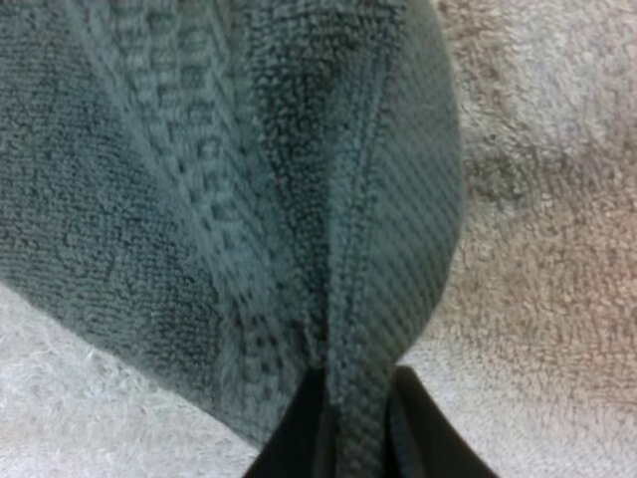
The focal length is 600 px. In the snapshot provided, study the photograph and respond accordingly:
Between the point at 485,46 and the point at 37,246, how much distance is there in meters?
0.140

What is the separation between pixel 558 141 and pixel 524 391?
0.217 ft

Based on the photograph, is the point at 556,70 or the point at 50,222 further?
the point at 50,222

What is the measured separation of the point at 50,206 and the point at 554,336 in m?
0.147

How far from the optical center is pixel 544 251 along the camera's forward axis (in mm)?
151

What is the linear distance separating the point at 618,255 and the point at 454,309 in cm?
4.2

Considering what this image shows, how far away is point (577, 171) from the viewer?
145 millimetres

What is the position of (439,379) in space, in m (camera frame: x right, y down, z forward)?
(0.032, 0.037, 0.170)

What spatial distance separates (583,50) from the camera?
0.137 metres

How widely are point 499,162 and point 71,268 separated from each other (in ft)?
0.419

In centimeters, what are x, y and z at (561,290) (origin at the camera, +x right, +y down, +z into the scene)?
(5.9, 1.0, 15.3)

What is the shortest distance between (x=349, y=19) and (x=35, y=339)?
0.155m

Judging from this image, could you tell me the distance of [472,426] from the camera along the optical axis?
0.170 meters

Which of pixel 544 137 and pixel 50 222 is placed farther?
pixel 50 222

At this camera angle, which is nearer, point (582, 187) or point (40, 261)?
point (582, 187)

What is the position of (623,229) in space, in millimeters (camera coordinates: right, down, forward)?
(70, -4, 144)

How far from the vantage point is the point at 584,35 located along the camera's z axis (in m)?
0.137

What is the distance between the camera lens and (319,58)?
0.433ft

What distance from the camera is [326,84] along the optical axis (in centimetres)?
13.2

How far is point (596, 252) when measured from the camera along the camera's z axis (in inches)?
5.81

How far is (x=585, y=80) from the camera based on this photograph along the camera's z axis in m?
0.139
